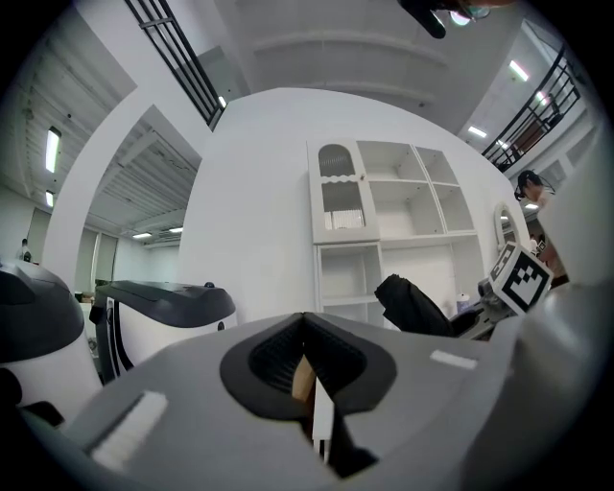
Would you say the surface at x=371, y=159 lies more than 40 cm from where the camera is?
yes
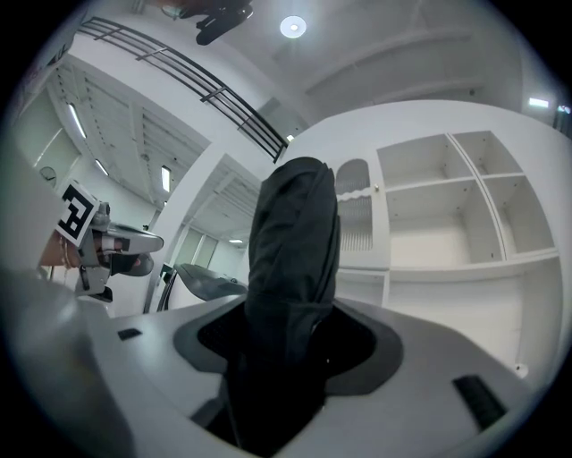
Would you say the umbrella at x=295, y=233 lies more than 5.1 cm from where the camera is?
yes
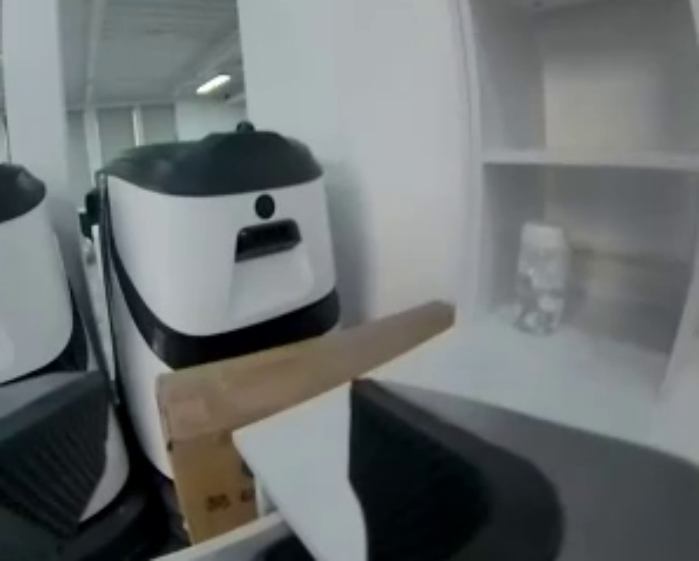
Would you say the surface at x=444, y=289 lies more than 40 cm from where the camera is?
yes
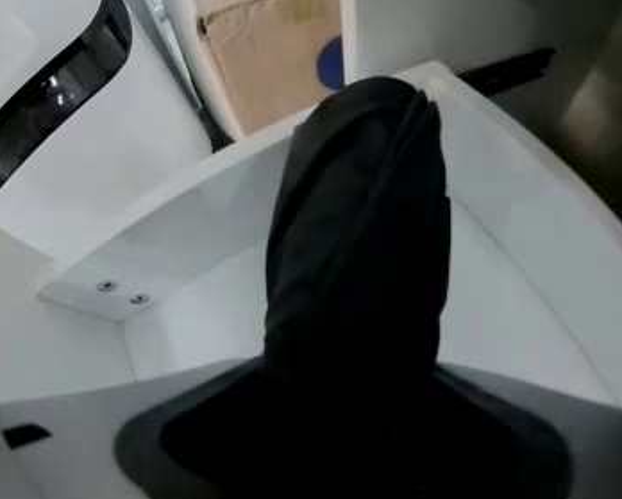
Would you say the drawer wall at x=553, y=249 lies more than 5 cm from where the camera is?
yes
